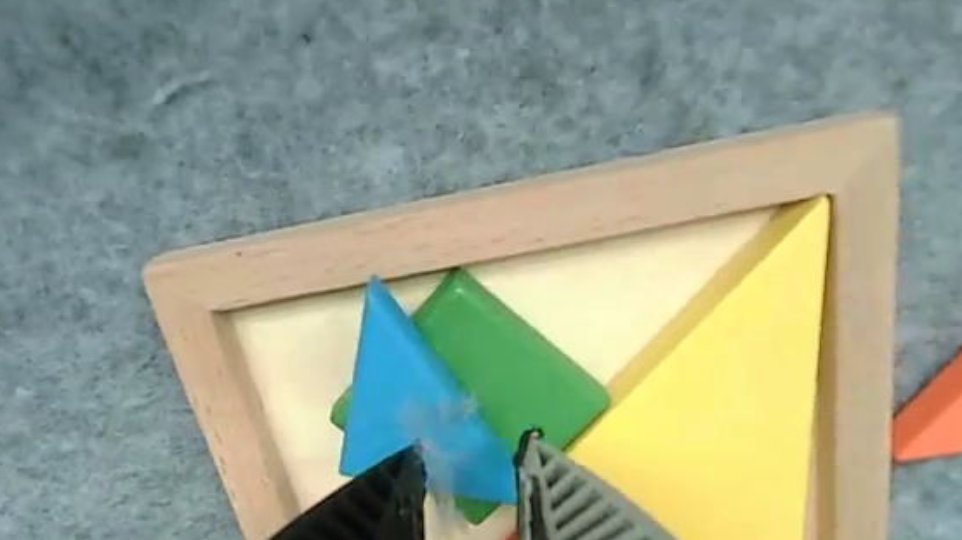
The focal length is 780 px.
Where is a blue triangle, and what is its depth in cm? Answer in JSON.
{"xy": [407, 398], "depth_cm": 12.8}
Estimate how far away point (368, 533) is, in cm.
10.9
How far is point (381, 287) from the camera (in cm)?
12.4
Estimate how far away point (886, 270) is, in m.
0.126
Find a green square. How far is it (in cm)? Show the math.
Position in the image: (527, 384)
Edge pixels: (426, 301), (576, 436)
Apparent size = √((576 - 426)² + (436 - 301)²) = 202 px
True size ≈ 3.6 cm
Distance = focal length × true size / apparent size = 780 × 3.6 / 202 = 13.9 cm
